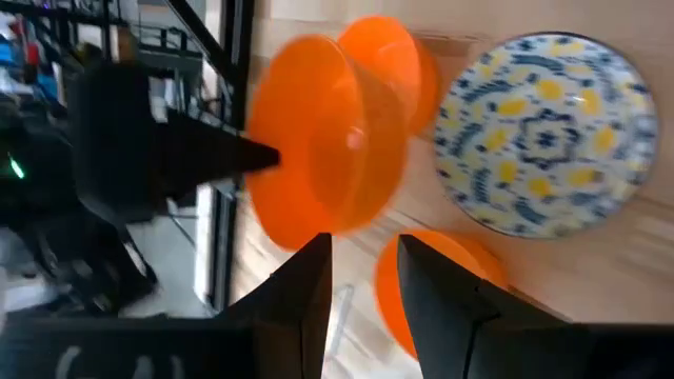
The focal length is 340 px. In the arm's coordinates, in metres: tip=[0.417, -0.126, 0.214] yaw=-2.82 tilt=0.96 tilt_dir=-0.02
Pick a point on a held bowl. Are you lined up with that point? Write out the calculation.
Held bowl: at (326, 147)
Spot straight below the gripper: (567, 211)
Error right in the image: about -0.111 m
Error up in the image: about 0.040 m
Image right, in the arm's axes = (cos(yaw), sin(yaw)) = (cos(-2.82), sin(-2.82)) = (-0.949, -0.316)
Image up, in the arm's axes = (-sin(yaw), cos(yaw)) = (0.316, -0.949)
Move = error right * image right + error up * image up = -0.111 * (-0.949, -0.316) + 0.040 * (0.316, -0.949) = (0.118, -0.003) m
Target = tip + move = (0.417, -0.126) + (0.118, -0.003) = (0.535, -0.129) m
Distance to move = sqrt(0.118^2 + (-0.003)^2) = 0.118 m
Lined up (within 0.02 m)? 0.118 >= 0.02, so no
